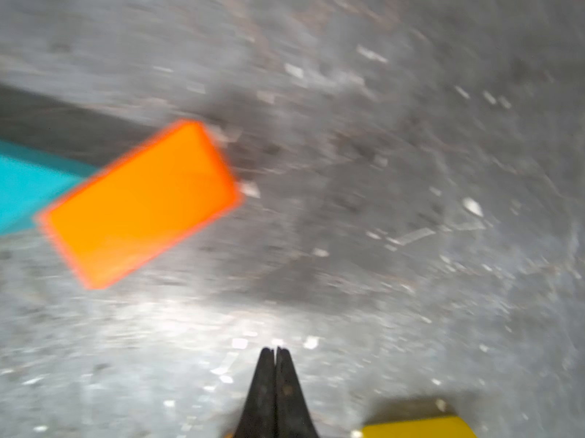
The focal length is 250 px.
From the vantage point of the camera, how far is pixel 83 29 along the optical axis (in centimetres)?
9.2

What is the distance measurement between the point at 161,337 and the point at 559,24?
22.4 centimetres

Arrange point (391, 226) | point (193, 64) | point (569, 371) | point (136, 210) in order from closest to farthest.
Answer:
point (136, 210) → point (193, 64) → point (391, 226) → point (569, 371)

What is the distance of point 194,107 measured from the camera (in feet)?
0.333

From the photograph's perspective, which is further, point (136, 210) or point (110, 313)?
point (110, 313)

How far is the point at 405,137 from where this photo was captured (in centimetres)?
11.4

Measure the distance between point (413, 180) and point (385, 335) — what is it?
0.075m

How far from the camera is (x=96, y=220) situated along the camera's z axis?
7.7 centimetres

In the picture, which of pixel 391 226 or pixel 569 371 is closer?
pixel 391 226

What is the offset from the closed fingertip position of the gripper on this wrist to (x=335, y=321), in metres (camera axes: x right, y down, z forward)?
(0.025, -0.002, 0.031)

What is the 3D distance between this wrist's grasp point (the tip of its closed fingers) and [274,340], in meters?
0.031

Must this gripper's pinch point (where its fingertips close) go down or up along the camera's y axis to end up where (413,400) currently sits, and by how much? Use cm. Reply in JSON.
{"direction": "down", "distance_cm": 4.3}

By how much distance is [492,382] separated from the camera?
0.470ft

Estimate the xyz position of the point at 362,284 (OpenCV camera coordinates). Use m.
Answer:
(0.034, 0.031, 0.124)

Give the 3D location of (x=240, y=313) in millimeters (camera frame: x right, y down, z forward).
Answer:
(-26, 44, 120)

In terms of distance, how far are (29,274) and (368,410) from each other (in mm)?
181

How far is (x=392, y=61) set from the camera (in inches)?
4.24

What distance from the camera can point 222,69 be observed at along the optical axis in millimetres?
100

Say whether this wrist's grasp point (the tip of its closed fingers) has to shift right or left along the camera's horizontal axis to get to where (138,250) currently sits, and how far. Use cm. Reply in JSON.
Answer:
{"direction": "left", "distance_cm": 4.8}

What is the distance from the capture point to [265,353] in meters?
0.089

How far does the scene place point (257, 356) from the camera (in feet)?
0.409

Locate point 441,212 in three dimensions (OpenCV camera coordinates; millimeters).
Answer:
(71, -3, 122)

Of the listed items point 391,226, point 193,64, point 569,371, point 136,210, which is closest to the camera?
point 136,210

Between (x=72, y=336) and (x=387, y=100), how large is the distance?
0.178 metres

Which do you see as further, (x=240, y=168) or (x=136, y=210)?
(x=240, y=168)

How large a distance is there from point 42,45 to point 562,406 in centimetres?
31.1

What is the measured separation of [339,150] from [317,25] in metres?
0.048
